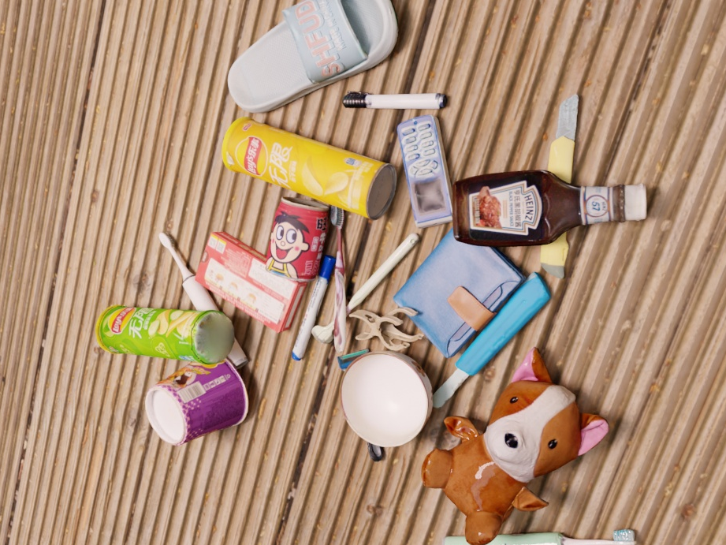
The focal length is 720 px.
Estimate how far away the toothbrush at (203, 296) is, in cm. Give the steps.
Edge pixels: (161, 232), (241, 366)
Real span parallel to the image plane ≈ 21.6 cm
Apparent span = √((241 − 161)² + (366 − 232)²) = 156 px
Distance = focal length × real span ÷ apparent span = 720 × 21.6 ÷ 156 = 99.7 cm
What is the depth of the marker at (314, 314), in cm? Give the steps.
Edge pixels: (330, 255), (295, 360)
Real span parallel to the image plane ≈ 14.3 cm
Apparent span = √((330 − 295)² + (360 − 255)²) = 111 px
Distance = focal length × real span ÷ apparent span = 720 × 14.3 ÷ 111 = 92.8 cm
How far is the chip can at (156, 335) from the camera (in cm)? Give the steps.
Edge pixels: (94, 331), (234, 338)
Real span parallel to the image plane ≈ 19.1 cm
Apparent span = √((234 − 94)² + (338 − 331)²) = 140 px
Distance = focal length × real span ÷ apparent span = 720 × 19.1 ÷ 140 = 98.2 cm
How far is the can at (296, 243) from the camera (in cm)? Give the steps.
Edge pixels: (306, 199), (290, 278)
Real span parallel to the image plane ≈ 10.0 cm
Apparent span = √((306 − 290)² + (278 − 199)²) = 81 px
Distance = focal length × real span ÷ apparent span = 720 × 10.0 ÷ 81 = 88.9 cm
